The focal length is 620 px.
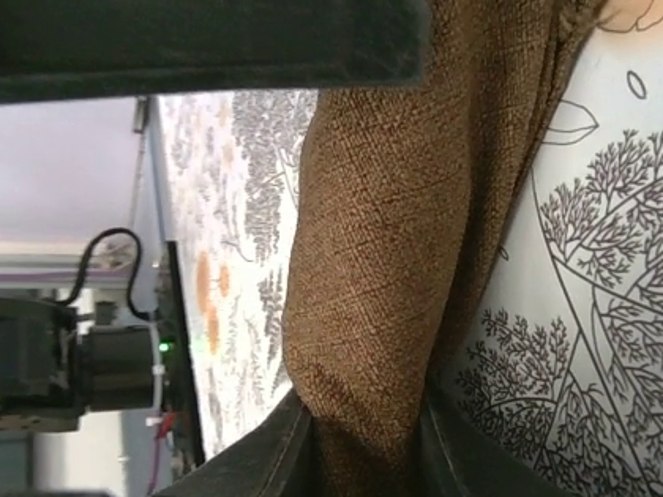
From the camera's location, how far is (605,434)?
0.330 feet

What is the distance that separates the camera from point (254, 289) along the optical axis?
0.293 metres

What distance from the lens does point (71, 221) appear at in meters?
0.776

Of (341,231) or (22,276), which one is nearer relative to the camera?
(341,231)

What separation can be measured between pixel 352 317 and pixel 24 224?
2.436 ft

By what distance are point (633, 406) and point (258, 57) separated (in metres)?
0.079

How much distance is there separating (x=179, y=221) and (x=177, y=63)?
40.2 cm

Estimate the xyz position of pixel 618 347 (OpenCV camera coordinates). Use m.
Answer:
(0.048, 0.017, 0.099)

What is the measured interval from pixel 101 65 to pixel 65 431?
1.323 feet

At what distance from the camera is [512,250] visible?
12.6 cm

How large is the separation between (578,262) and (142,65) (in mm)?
78

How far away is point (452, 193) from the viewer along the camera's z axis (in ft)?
0.372

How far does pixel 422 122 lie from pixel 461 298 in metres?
0.043

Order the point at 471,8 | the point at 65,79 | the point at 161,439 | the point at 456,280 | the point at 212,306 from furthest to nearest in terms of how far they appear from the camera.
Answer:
1. the point at 161,439
2. the point at 212,306
3. the point at 456,280
4. the point at 471,8
5. the point at 65,79

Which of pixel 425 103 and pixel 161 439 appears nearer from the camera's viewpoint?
pixel 425 103

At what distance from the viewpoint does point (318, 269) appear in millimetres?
118

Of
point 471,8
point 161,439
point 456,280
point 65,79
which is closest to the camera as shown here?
point 65,79

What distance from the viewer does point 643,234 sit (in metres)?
0.097

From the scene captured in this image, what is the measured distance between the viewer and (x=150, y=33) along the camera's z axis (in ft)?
0.294

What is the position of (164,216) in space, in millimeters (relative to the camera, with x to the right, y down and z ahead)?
(-142, -26, 547)

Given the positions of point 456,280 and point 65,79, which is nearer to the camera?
point 65,79

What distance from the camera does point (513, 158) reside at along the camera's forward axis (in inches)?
4.65

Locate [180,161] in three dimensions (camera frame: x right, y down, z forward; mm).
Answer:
(-112, -64, 479)
